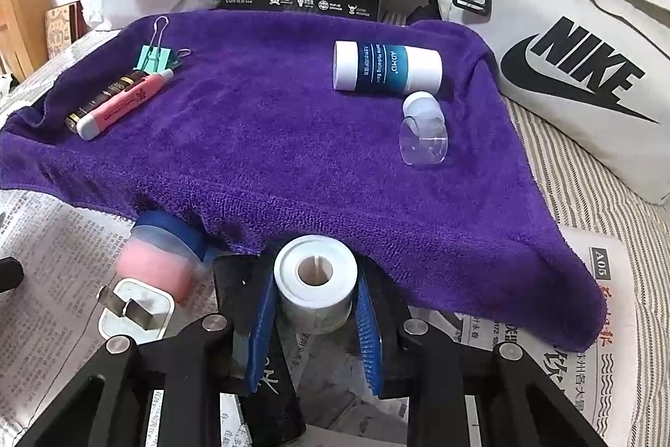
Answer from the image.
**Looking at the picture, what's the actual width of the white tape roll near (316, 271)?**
about 2.5 cm

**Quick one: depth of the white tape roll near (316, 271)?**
about 10.9 cm

